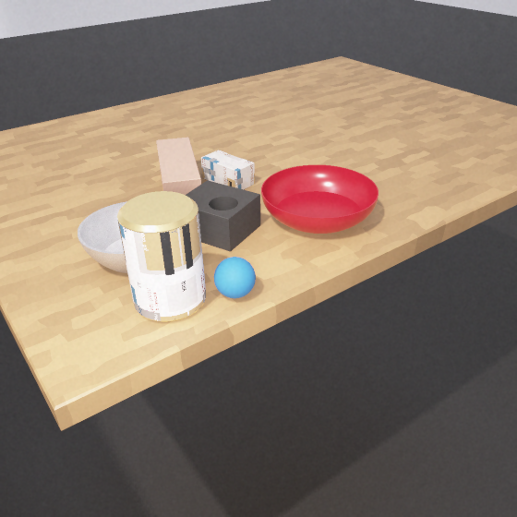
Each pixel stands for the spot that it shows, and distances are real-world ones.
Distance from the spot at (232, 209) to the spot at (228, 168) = 13.9 cm
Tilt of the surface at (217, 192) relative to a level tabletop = 1 degree
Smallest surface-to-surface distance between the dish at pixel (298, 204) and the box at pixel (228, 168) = 5.2 cm
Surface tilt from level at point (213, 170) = 90 degrees
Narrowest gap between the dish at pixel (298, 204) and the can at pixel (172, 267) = 13.1 cm
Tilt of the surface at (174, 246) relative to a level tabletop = 90 degrees
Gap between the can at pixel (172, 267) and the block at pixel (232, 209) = 7.1 cm
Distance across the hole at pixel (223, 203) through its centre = 3.5 cm
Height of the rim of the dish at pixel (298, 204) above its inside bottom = 3.1 cm
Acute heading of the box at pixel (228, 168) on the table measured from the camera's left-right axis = 42 degrees
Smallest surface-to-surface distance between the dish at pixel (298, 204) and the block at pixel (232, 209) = 0.4 cm
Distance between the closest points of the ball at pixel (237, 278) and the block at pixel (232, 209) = 6.0 cm
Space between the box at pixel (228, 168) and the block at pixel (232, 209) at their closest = 6.1 cm
